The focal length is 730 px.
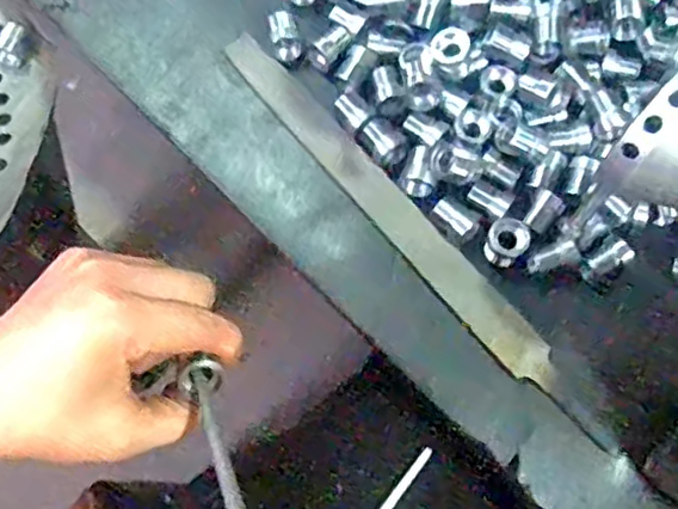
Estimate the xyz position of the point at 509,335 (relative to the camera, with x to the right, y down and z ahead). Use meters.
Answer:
(0.086, 0.041, 0.368)

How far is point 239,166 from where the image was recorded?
16.21 inches

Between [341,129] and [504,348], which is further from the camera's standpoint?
[341,129]

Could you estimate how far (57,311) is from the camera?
267 millimetres

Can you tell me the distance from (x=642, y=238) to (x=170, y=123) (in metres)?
0.27

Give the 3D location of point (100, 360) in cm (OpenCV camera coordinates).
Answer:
(-8.7, 3.9, 26.5)

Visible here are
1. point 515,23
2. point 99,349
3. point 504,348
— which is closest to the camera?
point 99,349

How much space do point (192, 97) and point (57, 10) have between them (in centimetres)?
10.9

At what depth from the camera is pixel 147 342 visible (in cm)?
27.3

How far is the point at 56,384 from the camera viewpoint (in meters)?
0.27

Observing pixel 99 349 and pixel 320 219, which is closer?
pixel 99 349

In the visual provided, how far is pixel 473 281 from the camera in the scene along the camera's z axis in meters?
0.38

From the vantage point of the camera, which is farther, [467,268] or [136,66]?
[136,66]

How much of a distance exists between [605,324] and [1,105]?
0.40m

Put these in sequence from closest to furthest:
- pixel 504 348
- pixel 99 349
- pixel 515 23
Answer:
pixel 99 349, pixel 504 348, pixel 515 23

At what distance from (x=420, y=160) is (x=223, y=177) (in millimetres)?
111

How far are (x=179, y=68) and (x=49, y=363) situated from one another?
0.22m

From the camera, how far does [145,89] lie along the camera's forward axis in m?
0.43

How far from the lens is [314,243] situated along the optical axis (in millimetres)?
398

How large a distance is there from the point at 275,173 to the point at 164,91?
0.08 m

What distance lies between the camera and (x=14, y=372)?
0.27 m

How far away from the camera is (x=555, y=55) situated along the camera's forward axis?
0.41 metres

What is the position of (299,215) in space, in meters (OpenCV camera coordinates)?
(-0.022, -0.021, 0.402)
